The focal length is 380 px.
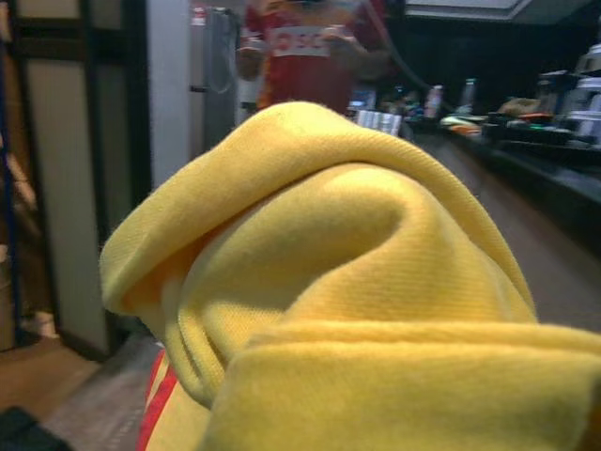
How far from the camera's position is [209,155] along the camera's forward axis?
72 millimetres

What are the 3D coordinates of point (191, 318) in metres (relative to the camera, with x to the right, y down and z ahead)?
(-0.022, 0.020, 0.077)

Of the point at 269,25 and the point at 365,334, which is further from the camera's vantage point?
the point at 269,25

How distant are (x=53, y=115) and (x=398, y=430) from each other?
1154 mm

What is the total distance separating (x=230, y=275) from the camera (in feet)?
0.239

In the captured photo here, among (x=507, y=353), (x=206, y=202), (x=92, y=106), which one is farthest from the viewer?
(x=92, y=106)

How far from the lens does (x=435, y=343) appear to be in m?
0.051

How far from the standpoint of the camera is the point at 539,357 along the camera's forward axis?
4.8cm

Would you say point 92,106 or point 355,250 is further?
point 92,106

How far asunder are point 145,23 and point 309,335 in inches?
38.31

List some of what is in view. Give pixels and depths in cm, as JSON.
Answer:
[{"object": "yellow fabric", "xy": [357, 302], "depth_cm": 5.5}]

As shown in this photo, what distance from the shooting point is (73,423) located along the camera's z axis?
3.365 ft

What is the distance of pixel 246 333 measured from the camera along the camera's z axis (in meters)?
0.071

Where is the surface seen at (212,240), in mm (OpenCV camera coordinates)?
(-17, 4, 75)

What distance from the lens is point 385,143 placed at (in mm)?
65

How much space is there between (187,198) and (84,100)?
1.034 meters

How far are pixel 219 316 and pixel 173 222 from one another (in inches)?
0.79

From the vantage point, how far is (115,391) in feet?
3.715
